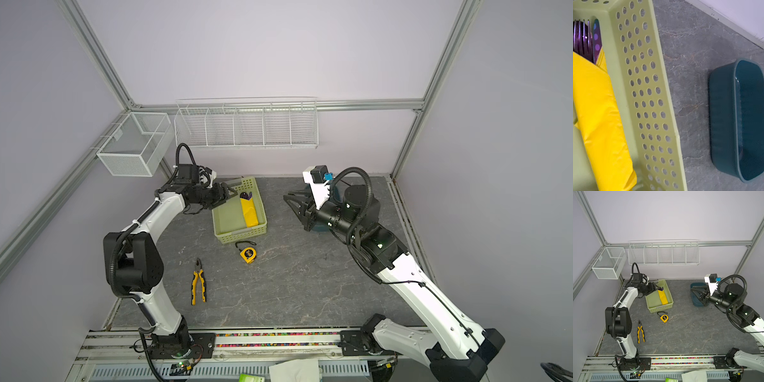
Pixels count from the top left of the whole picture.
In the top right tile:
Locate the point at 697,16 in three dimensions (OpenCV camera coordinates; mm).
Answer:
(60, -162, 429)

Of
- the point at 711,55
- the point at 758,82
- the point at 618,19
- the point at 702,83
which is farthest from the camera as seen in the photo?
the point at 758,82

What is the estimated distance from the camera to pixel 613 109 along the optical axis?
0.791 feet

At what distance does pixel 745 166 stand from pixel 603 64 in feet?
1.366

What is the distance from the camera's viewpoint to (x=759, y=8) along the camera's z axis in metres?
0.534

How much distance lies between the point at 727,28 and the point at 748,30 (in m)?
0.166

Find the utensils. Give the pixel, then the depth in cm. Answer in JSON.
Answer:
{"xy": [581, 37], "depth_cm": 20.8}

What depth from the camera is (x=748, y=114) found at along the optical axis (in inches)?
20.37

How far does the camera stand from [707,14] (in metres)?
0.457

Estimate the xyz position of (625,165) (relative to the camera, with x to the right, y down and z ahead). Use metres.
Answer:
(-0.058, 0.086, 0.237)

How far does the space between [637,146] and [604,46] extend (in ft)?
0.488

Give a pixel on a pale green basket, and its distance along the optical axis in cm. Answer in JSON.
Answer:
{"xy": [646, 80], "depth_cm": 25.0}

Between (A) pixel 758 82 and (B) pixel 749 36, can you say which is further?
(B) pixel 749 36

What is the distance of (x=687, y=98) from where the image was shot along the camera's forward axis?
0.388 m

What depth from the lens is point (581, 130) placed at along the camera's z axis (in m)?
0.213

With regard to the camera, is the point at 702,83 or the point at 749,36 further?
the point at 749,36

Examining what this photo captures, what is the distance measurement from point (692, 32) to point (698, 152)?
0.239 m

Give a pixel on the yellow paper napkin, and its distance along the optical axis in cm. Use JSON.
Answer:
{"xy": [600, 123], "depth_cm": 22.5}

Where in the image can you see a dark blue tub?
(738, 120)

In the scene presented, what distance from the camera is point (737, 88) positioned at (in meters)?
0.526

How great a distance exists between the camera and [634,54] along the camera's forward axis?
25.2cm
